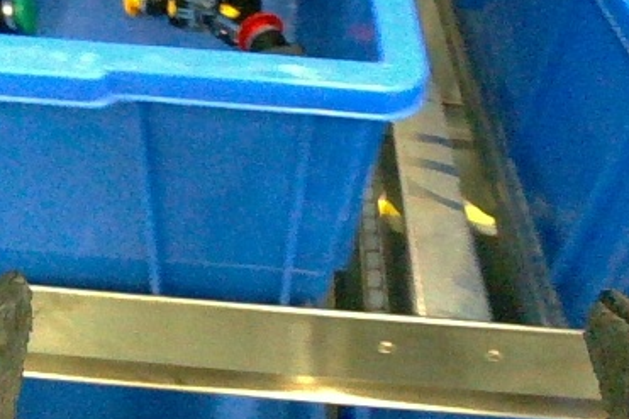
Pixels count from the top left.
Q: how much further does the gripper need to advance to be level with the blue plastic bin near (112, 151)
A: Approx. 180 mm.
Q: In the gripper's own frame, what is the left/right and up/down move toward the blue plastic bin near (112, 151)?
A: It's 66 mm to the left and 81 mm down in the gripper's frame.
